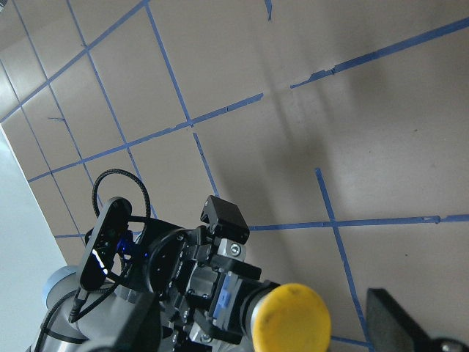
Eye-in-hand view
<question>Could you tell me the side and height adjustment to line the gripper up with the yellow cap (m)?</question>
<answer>Right by 0.014 metres; down by 0.010 metres</answer>
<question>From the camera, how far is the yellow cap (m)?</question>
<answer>0.160 metres</answer>
